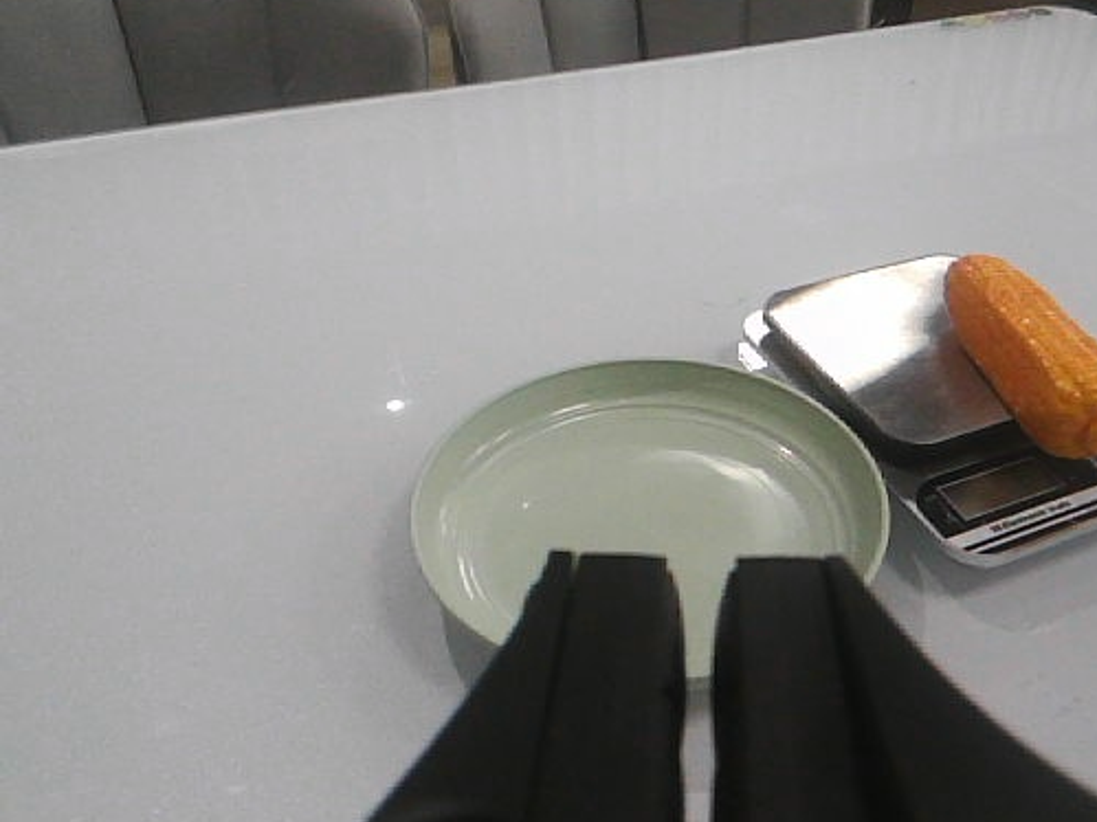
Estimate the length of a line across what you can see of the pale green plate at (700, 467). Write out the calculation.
Real size ≈ 19.5 cm
Opposite edges: (423, 471), (882, 553)
Apparent size = √((882 - 423)² + (553 - 471)²) = 466 px
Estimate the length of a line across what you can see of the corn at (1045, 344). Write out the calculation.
Real size ≈ 4.6 cm
Opposite edges: (998, 392), (1071, 319)
Apparent size = √((1071 - 998)² + (392 - 319)²) = 103 px
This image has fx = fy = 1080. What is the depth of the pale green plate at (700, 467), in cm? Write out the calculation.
Depth = focal length × real size / apparent size = 1080 × 19.5 / 466 = 45.2 cm
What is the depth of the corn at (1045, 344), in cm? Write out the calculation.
Depth = focal length × real size / apparent size = 1080 × 4.6 / 103 = 48.2 cm
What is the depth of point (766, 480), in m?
0.492
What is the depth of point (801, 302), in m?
0.564
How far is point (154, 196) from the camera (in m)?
0.726
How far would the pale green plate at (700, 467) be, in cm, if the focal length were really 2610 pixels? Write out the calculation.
Depth = focal length × real size / apparent size = 2610 × 19.5 / 466 = 109.2 cm
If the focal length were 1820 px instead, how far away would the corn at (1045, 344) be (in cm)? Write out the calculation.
Depth = focal length × real size / apparent size = 1820 × 4.6 / 103 = 81.3 cm
